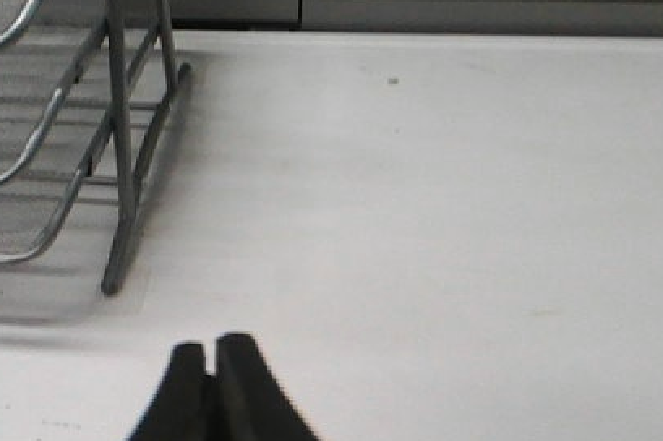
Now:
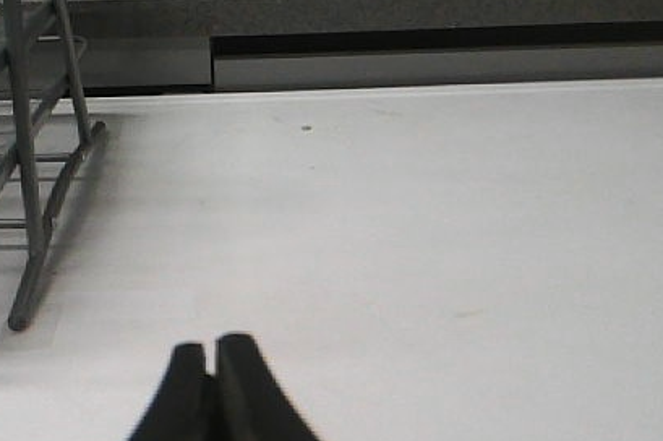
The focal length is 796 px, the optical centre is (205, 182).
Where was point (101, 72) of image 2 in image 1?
[189, 3]
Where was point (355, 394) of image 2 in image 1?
[429, 391]
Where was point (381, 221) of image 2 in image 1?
[465, 198]
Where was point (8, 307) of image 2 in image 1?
[101, 270]
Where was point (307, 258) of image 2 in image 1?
[388, 236]
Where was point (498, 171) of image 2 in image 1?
[591, 145]
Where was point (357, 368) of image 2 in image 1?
[432, 363]
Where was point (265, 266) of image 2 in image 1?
[345, 242]
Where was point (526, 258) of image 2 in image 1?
[610, 252]
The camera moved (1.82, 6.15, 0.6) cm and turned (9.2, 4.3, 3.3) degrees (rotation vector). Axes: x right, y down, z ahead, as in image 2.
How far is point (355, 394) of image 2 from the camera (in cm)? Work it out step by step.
Same point in image 1: (429, 391)
Lens distortion: small
With the camera's turn undone = (429, 391) rotated by (-9.2, -4.3, -3.3) degrees = (392, 517)
Shift in y = 517 - 394 = 123 px
Pixels from centre = 517 - 182 = 335 px
Depth = (focal length * move down - pixels from centre * move ahead) / shift = (796 * 6.15 - 335 * 0.6) / 123 = (4895.4 - 201) / 123 = 4694.4 / 123 = 38.2 cm
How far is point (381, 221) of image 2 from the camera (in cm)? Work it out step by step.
Same point in image 1: (465, 198)
Lens distortion: small
With the camera's turn undone = (465, 198) rotated by (-9.2, -4.3, -3.3) degrees = (408, 312)
Shift in y = 312 - 221 = 91 px
Pixels from centre = 312 - 182 = 130 px
Depth = (focal length * move down - pixels from centre * move ahead) / shift = (796 * 6.15 - 130 * 0.6) / 91 = (4895.4 - 78) / 91 = 4817.4 / 91 = 52.9 cm
